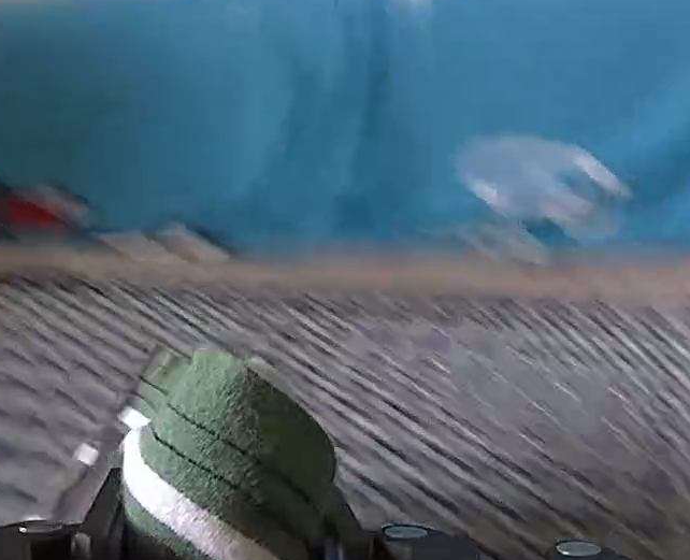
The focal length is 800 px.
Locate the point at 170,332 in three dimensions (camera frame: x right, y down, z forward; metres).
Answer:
(-0.089, 0.027, 0.406)

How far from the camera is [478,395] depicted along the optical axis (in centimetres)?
34.2

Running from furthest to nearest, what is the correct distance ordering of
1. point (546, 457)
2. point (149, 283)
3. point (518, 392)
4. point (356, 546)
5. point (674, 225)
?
point (149, 283), point (674, 225), point (518, 392), point (546, 457), point (356, 546)

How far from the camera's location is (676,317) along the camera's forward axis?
14.49 inches

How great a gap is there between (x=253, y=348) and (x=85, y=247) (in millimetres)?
150

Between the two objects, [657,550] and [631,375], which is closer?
[657,550]

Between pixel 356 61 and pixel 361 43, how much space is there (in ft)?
0.035

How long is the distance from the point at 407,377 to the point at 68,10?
0.325 m

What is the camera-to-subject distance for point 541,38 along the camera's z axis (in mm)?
398

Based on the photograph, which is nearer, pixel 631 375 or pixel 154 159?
pixel 631 375

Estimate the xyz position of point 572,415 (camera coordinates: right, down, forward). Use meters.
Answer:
(0.095, 0.055, 0.323)

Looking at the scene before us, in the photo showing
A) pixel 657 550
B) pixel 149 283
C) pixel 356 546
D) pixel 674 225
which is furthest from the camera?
pixel 149 283

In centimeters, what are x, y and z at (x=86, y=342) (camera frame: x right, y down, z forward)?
(-13.5, 3.3, 40.8)

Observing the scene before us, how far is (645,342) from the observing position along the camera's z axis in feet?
1.167

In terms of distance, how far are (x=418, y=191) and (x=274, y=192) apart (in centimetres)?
8.4

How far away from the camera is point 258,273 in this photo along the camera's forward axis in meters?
0.437

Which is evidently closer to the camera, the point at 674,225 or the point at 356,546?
the point at 356,546

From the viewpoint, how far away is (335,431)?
332 millimetres

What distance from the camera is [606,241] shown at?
40.7cm

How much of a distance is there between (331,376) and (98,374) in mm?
116

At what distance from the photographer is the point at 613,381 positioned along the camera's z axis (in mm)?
337

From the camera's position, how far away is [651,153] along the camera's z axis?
39.1cm

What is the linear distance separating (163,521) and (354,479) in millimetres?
212
